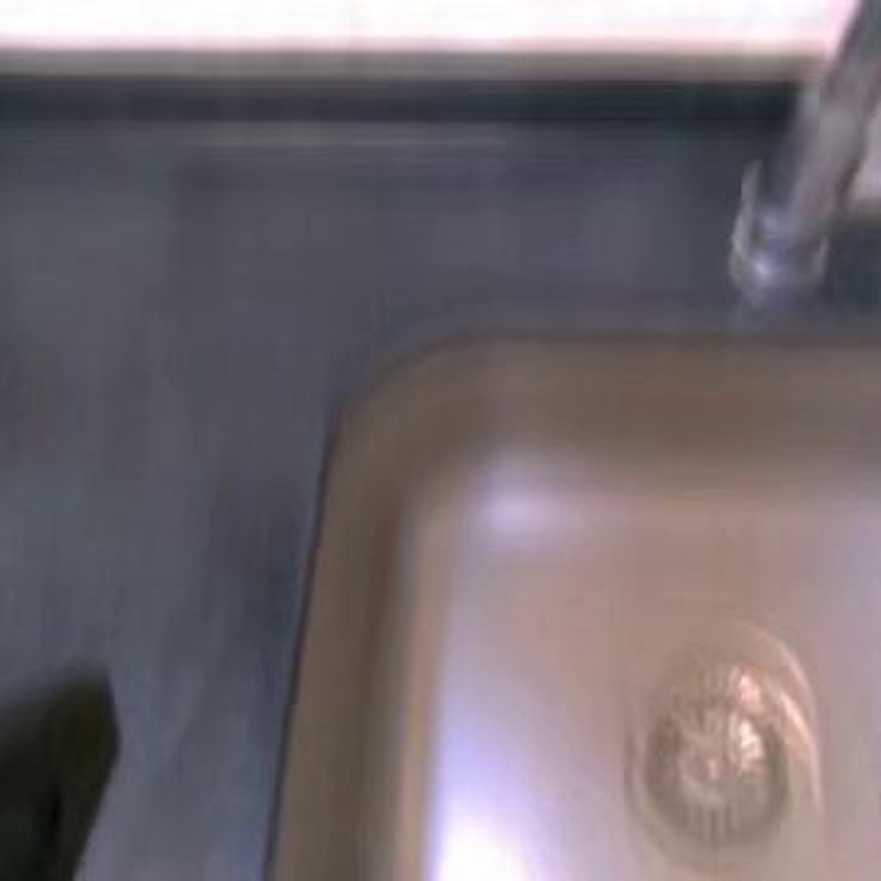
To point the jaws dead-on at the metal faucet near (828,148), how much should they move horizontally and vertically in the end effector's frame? To line the gripper up with the metal faucet near (828,148) in its own frame, it should move 5.1 in right and 1.1 in up.
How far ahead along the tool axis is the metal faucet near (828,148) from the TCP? In the gripper's forward direction, the gap from the tips to the metal faucet near (828,148) measures 11.3 in.
